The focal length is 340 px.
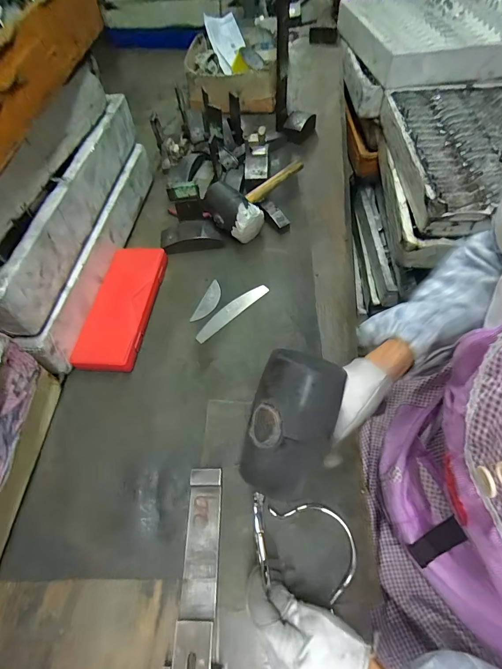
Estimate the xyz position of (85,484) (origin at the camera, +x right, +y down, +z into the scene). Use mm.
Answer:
(-221, 201, 454)

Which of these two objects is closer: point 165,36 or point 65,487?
point 65,487

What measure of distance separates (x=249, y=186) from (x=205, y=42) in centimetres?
67.1

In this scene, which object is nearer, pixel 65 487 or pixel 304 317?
pixel 65 487

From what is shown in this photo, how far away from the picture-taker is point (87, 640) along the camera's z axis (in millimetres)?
372

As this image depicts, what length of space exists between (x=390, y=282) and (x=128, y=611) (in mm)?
1009

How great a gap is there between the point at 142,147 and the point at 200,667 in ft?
2.903

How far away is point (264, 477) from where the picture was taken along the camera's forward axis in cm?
26.7

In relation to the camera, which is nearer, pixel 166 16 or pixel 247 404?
pixel 247 404

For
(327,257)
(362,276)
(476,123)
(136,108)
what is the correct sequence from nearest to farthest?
(327,257) < (476,123) < (136,108) < (362,276)

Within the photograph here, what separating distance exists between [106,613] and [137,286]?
0.460 metres

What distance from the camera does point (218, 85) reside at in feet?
2.893

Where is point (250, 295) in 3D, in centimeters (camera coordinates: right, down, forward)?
(-0.1, -7.0, 61.2)

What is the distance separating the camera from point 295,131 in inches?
34.43

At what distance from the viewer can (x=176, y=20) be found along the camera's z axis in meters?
1.353

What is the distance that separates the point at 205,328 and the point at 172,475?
0.239 m

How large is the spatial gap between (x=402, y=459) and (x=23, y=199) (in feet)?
2.058

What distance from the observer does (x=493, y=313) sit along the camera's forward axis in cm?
27.5

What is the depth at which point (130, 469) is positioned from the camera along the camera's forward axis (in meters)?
0.461

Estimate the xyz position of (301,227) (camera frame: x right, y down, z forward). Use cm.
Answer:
(10.7, -22.4, 70.9)

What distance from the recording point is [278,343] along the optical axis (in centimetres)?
56.3

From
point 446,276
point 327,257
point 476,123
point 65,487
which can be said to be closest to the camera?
point 446,276

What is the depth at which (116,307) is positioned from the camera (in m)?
0.577
